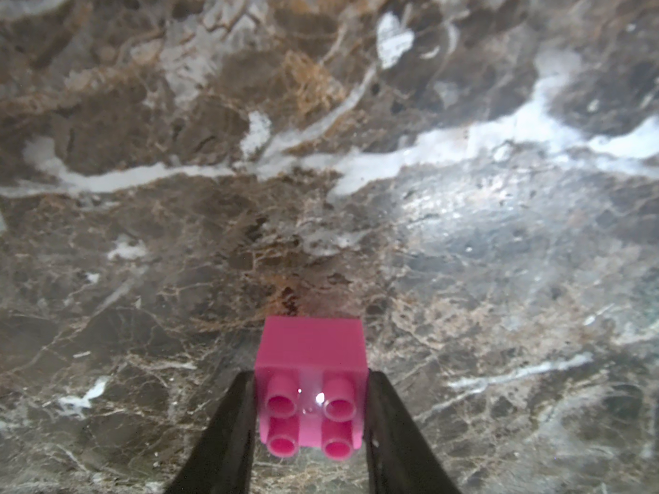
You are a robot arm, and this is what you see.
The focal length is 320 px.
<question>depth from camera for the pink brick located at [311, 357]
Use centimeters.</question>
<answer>About 8.8 cm</answer>
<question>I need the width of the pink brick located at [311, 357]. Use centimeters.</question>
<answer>About 3.0 cm</answer>
